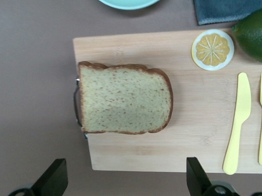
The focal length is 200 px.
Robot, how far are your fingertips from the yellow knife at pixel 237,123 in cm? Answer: My estimate: 21.9 centimeters.
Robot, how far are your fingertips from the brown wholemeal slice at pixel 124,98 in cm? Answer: My estimate: 15.3 centimeters.
